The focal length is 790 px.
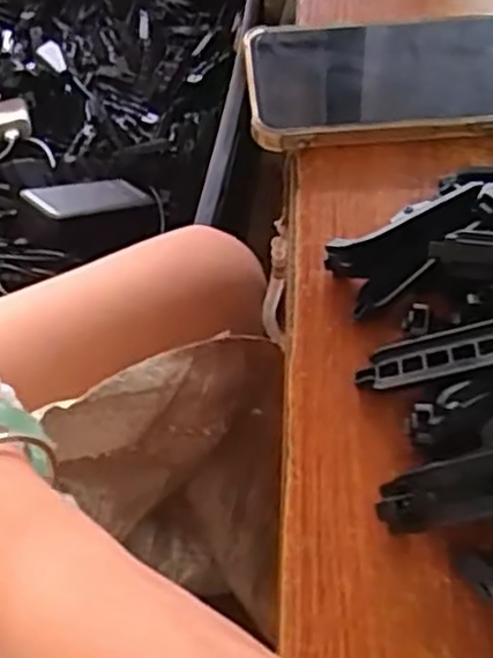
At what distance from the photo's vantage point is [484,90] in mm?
377

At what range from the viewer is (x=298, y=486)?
0.28 meters

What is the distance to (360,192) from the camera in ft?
1.14

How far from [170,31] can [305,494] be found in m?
0.81

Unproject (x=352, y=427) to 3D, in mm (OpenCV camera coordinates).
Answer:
(38, 35, 289)

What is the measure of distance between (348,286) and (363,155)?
0.250 feet

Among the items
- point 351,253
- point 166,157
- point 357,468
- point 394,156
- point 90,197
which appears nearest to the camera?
point 357,468

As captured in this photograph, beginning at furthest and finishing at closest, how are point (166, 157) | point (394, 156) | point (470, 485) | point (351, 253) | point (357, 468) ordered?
point (166, 157) > point (394, 156) > point (351, 253) > point (357, 468) > point (470, 485)

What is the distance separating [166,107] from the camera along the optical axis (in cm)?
87.0

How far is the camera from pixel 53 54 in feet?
2.89

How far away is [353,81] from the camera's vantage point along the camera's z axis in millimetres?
375

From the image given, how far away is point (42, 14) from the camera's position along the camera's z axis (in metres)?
0.97

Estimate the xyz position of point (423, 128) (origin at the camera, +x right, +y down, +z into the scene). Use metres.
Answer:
(0.083, -0.093, 0.358)

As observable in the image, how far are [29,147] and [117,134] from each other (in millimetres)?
93

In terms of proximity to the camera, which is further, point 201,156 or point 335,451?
point 201,156

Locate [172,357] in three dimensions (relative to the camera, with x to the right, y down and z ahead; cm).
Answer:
(-3.1, 1.1, 33.4)

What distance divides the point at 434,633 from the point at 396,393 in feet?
0.25

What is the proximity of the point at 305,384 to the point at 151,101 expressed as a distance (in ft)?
2.16

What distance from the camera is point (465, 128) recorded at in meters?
0.36

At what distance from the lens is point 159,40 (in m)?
0.95

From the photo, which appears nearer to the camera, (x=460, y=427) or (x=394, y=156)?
(x=460, y=427)

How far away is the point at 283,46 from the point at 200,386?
17.7 cm
